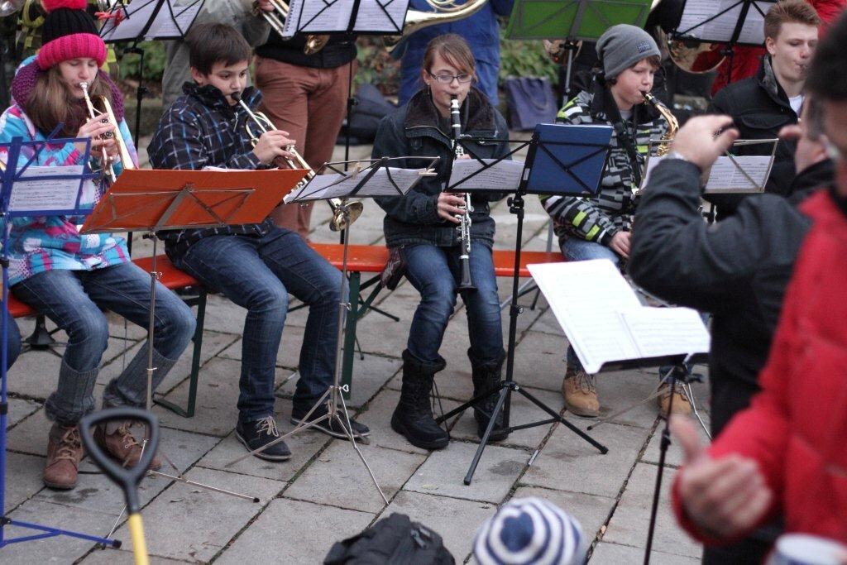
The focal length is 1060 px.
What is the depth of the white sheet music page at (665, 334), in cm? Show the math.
Edges: (627, 332), (708, 330)
True span ≈ 23.8 cm
Apparent span = sqrt((708 - 627)^2 + (332 - 330)^2) = 81 px
Distance from the camera = focal length * true span / apparent span = 1060 * 23.8 / 81 = 311.5 cm
